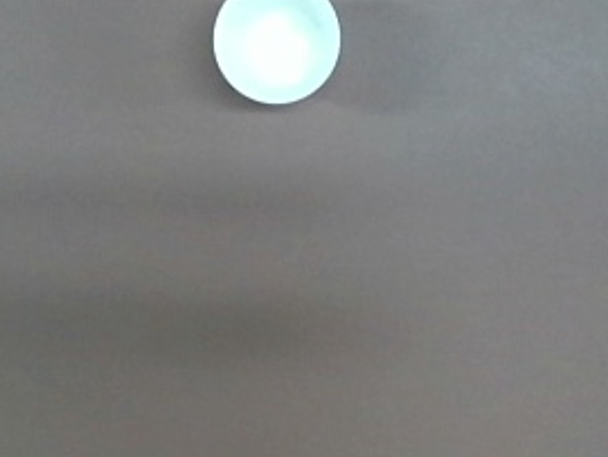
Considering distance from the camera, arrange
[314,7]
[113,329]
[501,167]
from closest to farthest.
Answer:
[314,7], [501,167], [113,329]

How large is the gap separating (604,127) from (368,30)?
6.94 inches

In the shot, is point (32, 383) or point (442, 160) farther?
point (32, 383)

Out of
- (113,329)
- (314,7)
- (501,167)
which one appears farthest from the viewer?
(113,329)

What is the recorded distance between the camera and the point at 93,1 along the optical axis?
60.7cm

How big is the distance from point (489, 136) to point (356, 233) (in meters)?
0.114

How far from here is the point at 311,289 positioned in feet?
2.040

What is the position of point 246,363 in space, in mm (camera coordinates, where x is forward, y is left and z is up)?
(634, 40, -96)

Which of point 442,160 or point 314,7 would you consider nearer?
point 314,7

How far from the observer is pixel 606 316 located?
23.82 inches

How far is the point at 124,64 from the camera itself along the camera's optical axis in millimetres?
612

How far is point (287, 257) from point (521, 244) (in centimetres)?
16.5

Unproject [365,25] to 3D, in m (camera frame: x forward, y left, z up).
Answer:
(0.593, -0.043, 0.140)

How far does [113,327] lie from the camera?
63.9 centimetres

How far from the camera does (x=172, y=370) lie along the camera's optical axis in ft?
2.098

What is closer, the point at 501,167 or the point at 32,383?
the point at 501,167

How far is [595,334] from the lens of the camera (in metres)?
0.608

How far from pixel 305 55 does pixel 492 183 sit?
0.163 m

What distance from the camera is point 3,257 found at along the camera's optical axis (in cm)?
63.9

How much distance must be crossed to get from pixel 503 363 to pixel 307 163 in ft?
0.652

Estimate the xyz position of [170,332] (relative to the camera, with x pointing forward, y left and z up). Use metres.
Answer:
(0.636, 0.095, -0.074)

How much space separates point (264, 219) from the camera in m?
0.618

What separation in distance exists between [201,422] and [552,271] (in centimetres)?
27.4
